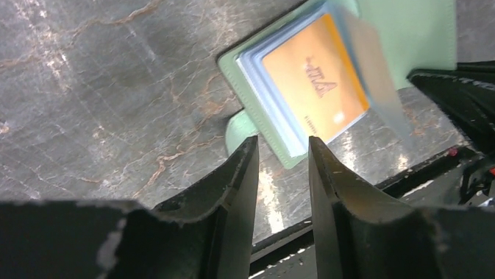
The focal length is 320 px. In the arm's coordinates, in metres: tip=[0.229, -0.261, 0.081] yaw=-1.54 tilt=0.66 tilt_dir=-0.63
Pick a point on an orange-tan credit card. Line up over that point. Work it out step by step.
Orange-tan credit card: at (313, 84)
Going straight down, the gripper lands at: (236, 95)
Gap right in the picture ≈ 0.053 m
Gap up in the picture ≈ 0.002 m
Picture right, in the arm's axes = (cos(yaw), sin(yaw)) = (cos(-1.54), sin(-1.54)) = (0.031, -1.000)
Picture up, in the arm's axes = (-sin(yaw), cos(yaw)) = (1.000, 0.031)
Move = gap right × picture right + gap up × picture up = 0.053 × (0.031, -1.000) + 0.002 × (1.000, 0.031) = (0.004, -0.053) m
Goal = tip + move = (0.229, -0.261) + (0.004, -0.053) = (0.233, -0.314) m
Distance to move = √(0.004² + (-0.053)²) = 0.053 m
Lined up to begin with (within 0.02 m)? 0.053 ≥ 0.02, so no
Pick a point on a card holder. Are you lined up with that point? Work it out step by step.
Card holder: at (411, 21)
Going straight down, the gripper lands at: (236, 95)
Gap right in the picture ≈ 0.117 m
Gap up in the picture ≈ 0.044 m
Picture right, in the arm's axes = (cos(yaw), sin(yaw)) = (cos(-1.54), sin(-1.54)) = (0.031, -1.000)
Picture up, in the arm's axes = (-sin(yaw), cos(yaw)) = (1.000, 0.031)
Move = gap right × picture right + gap up × picture up = 0.117 × (0.031, -1.000) + 0.044 × (1.000, 0.031) = (0.048, -0.116) m
Goal = tip + move = (0.229, -0.261) + (0.048, -0.116) = (0.277, -0.377) m
Distance to move = √(0.048² + (-0.116)²) = 0.126 m
Lined up (within 0.02 m)? 0.126 ≥ 0.02, so no
